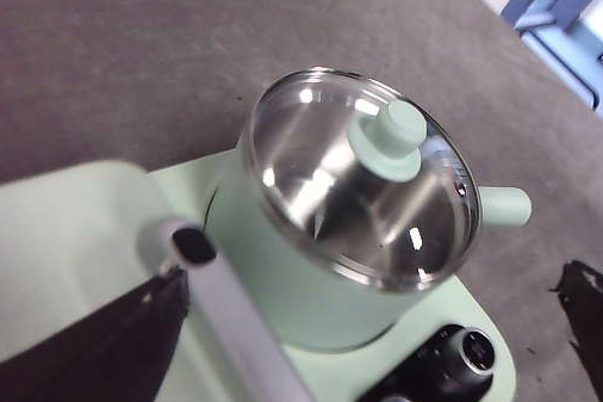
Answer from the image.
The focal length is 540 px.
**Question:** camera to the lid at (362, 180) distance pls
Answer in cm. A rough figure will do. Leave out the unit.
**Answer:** 31

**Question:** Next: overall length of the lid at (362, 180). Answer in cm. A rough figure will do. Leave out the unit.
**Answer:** 15

